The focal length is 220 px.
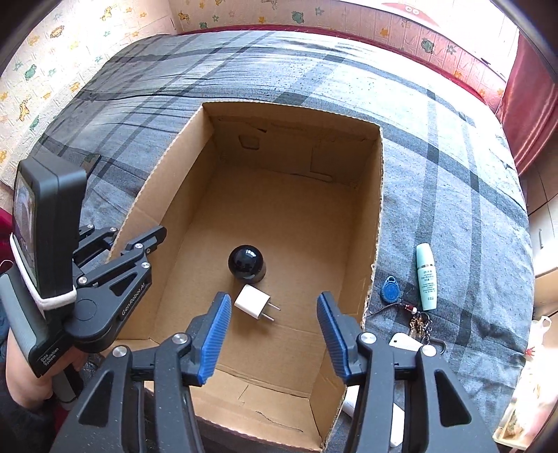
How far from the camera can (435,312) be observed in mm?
215

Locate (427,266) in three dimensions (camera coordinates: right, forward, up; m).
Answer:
(0.192, 0.220, -0.030)

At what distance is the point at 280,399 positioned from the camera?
0.575 feet

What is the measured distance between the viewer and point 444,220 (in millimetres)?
257

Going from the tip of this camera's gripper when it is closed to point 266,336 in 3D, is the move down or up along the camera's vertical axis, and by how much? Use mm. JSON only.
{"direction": "down", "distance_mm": 68}

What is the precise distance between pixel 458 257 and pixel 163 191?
1.302 ft

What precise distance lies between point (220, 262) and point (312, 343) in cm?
14.5

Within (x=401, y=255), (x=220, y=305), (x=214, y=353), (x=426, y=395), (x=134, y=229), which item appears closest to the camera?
(x=426, y=395)

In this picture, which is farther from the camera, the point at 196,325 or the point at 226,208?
the point at 226,208

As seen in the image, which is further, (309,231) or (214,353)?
(309,231)

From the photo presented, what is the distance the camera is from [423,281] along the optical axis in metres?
0.218

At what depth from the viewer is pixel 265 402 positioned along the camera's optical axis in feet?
0.521

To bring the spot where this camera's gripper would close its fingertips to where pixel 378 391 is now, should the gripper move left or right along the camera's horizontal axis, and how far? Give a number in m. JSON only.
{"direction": "right", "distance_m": 0.030}

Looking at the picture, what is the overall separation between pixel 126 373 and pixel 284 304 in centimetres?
19.5

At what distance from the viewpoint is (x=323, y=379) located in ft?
0.567

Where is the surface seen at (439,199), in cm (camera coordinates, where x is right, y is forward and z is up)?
(26.8, 27.1, 6.9)

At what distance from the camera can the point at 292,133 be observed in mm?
232

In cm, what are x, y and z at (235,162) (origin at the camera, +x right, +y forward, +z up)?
(-5.9, 30.3, 11.9)

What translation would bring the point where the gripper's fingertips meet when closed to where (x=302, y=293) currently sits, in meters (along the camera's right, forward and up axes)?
(0.030, 0.109, -0.022)

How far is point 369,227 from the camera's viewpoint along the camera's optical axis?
0.552 feet

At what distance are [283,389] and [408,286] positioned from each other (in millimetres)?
196

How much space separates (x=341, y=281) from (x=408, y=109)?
1.437 feet

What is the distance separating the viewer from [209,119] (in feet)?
0.762

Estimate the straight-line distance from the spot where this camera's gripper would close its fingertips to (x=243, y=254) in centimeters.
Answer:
9.6

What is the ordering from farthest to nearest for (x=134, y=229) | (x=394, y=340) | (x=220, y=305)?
(x=394, y=340) > (x=134, y=229) > (x=220, y=305)

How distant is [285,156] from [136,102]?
1.842 feet
